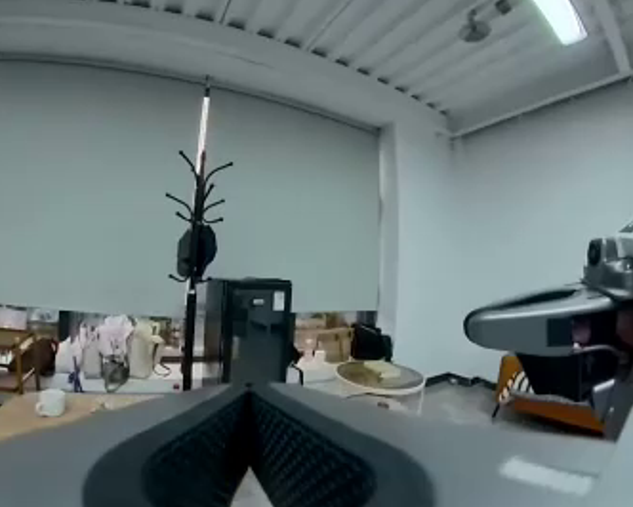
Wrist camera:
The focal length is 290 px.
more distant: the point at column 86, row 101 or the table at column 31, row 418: The point at column 86, row 101.
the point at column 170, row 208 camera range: 5.9 ft.
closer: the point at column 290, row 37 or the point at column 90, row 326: The point at column 90, row 326.
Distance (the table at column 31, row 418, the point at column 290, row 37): 9.5 ft.
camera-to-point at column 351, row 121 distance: 9.0 ft.
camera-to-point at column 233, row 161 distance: 6.8 ft.
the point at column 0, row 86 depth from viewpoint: 3.5 ft.
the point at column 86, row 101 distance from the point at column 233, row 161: 3.9 ft.
